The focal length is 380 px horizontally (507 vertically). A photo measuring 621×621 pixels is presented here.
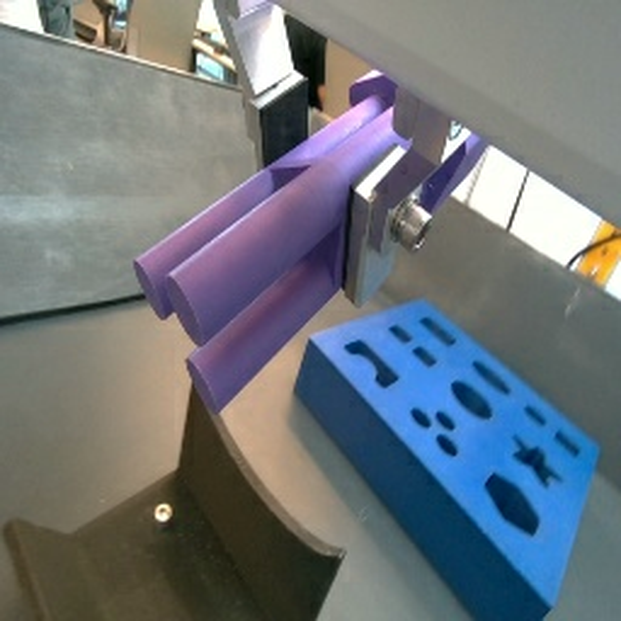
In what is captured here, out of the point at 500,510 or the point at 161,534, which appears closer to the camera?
the point at 161,534

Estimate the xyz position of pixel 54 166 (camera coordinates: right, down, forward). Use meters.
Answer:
(-0.233, -0.101, 0.350)

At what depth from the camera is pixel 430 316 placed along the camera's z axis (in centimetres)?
48.3

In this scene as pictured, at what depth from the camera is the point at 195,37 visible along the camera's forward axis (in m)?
2.852

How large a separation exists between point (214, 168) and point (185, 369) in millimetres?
228

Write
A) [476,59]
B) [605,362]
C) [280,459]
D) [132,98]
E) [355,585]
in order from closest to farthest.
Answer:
[476,59]
[355,585]
[280,459]
[132,98]
[605,362]

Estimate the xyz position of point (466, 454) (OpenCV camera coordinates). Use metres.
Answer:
(0.135, 0.089, 0.309)

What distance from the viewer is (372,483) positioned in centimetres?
32.0

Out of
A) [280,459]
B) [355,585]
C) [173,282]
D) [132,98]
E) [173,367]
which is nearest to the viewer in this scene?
[173,282]

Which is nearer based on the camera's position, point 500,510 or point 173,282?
point 173,282

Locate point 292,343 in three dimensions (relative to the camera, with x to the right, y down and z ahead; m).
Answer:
(-0.013, 0.028, 0.432)

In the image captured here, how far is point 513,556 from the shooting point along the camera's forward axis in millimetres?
250

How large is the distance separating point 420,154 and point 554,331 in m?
0.484

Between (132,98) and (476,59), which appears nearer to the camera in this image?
(476,59)

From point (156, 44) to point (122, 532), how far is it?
288.9cm

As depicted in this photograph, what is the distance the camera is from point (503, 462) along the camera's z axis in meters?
0.319

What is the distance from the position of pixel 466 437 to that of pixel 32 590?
0.306 m

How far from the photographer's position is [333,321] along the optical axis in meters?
0.500

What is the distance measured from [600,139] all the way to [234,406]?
1.011ft

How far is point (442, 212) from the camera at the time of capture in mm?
566

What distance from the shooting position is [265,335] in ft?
0.366

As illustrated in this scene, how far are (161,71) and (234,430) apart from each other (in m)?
0.346

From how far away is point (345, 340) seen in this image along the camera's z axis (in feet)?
1.216
